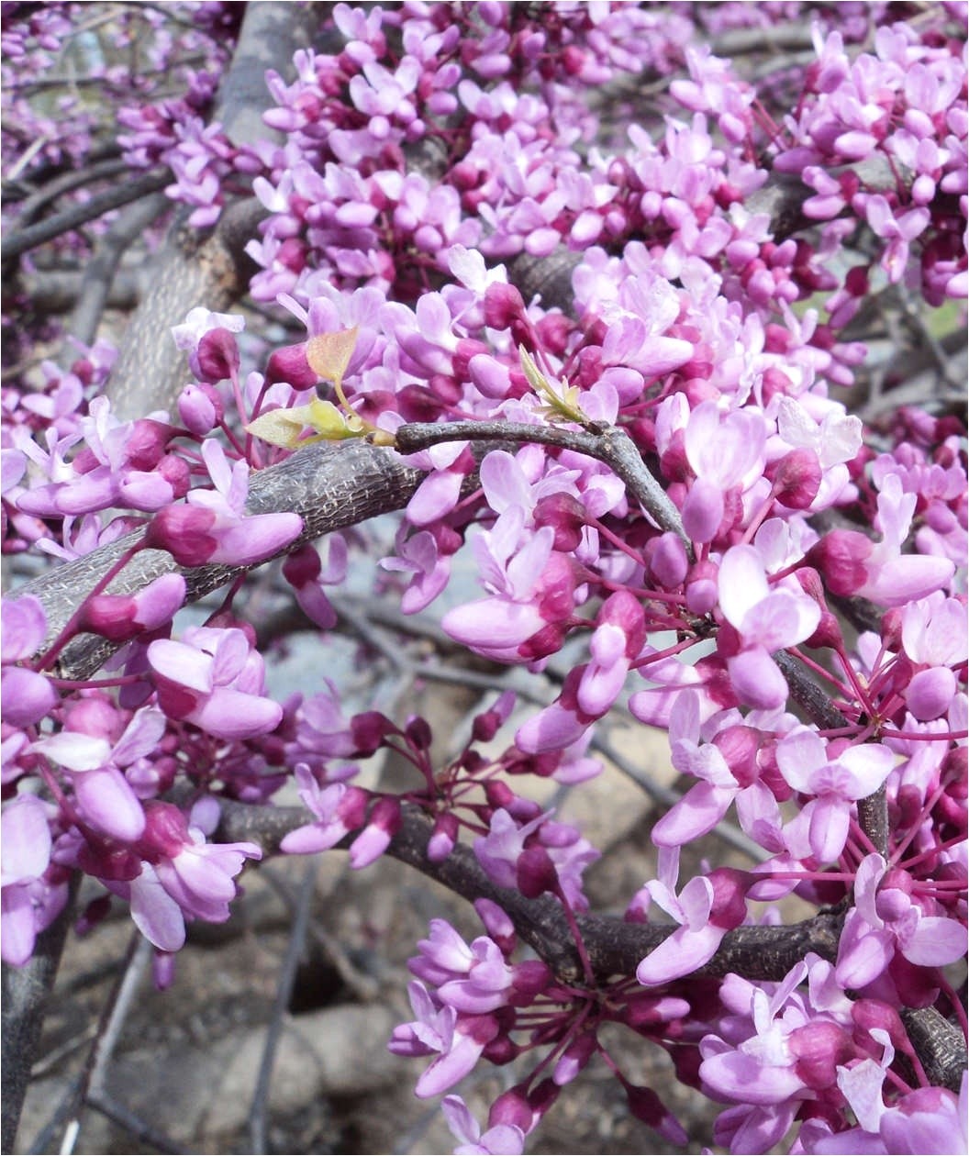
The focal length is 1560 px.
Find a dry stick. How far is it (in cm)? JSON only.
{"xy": [563, 439], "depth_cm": 11.6}
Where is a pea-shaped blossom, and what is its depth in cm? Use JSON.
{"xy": [761, 625], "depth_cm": 10.9}
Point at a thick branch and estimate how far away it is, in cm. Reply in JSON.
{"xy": [271, 490], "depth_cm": 13.3}
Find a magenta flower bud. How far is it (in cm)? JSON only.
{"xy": [134, 609], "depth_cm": 11.7}
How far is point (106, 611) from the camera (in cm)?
11.6
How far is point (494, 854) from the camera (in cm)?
16.1
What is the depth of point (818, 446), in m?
0.125
